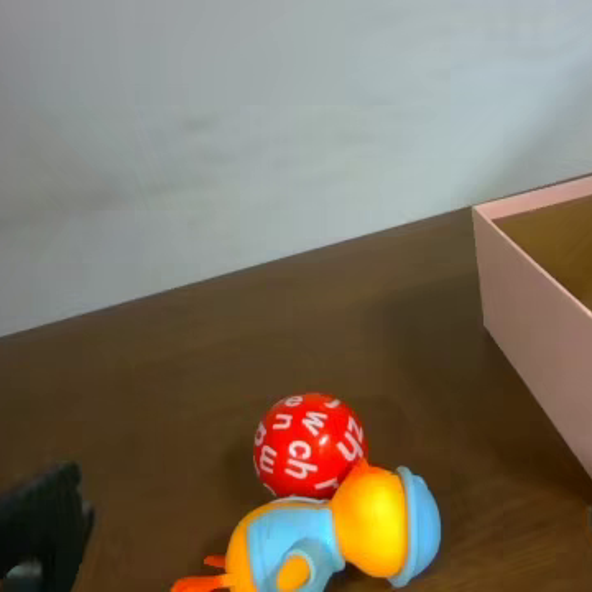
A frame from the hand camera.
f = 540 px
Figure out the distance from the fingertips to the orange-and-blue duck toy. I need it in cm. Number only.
16.7

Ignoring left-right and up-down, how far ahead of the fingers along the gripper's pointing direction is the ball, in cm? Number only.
15.3

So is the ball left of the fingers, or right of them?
left

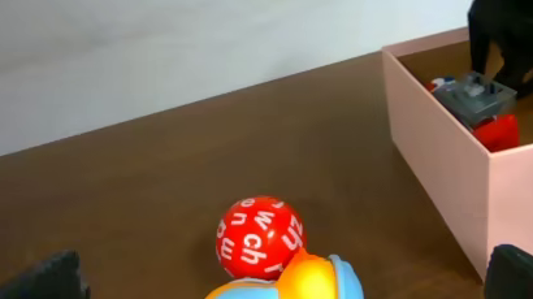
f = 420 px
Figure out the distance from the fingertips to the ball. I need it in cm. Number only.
19.9

